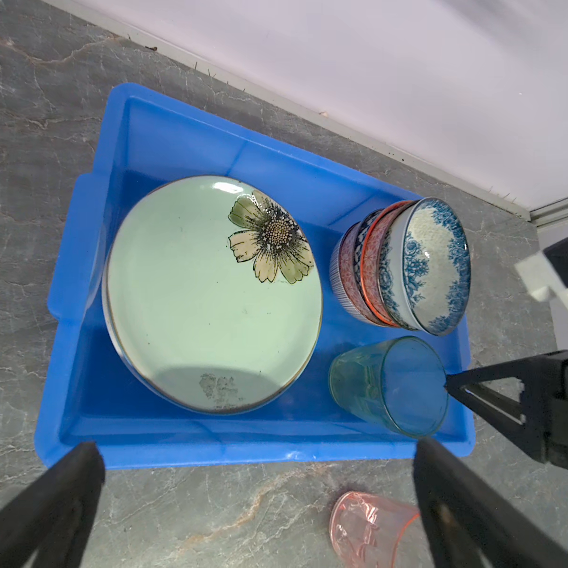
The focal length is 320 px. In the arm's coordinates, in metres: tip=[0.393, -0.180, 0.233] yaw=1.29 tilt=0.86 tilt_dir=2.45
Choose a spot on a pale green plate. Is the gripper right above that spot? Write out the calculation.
Pale green plate: at (212, 282)
Going straight down, the gripper lands at: (144, 412)
Gap right in the picture ≈ 0.047 m
Gap up in the picture ≈ 0.105 m
Picture right, in the arm's axes = (cos(yaw), sin(yaw)) = (cos(1.29), sin(1.29)) = (0.277, 0.961)
Picture up, in the arm's axes = (-sin(yaw), cos(yaw)) = (-0.961, 0.277)
Move = gap right · picture right + gap up · picture up = 0.047 · (0.277, 0.961) + 0.105 · (-0.961, 0.277) = (-0.088, 0.074) m
New position = tip + move = (0.393, -0.180) + (-0.088, 0.074) = (0.305, -0.106) m
Length of the move = √((-0.088)² + 0.074²) = 0.115 m
Lined up (within 0.02 m)? 0.115 ≥ 0.02, so no
